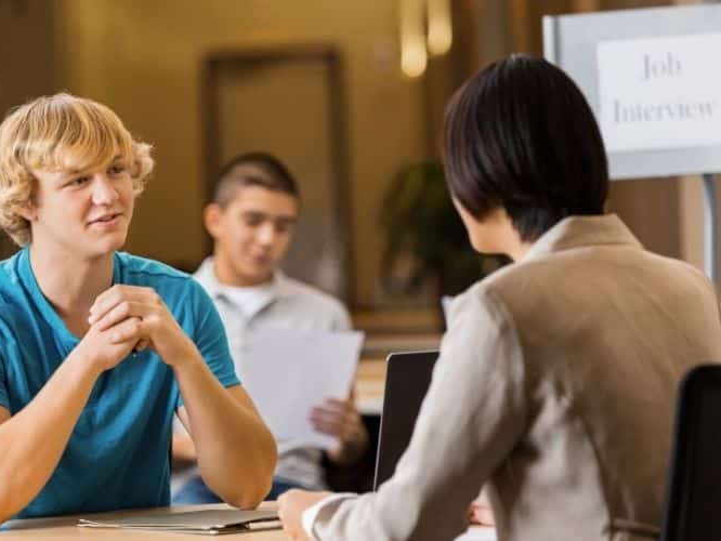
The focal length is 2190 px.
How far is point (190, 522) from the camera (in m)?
3.602
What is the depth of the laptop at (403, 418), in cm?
350.6
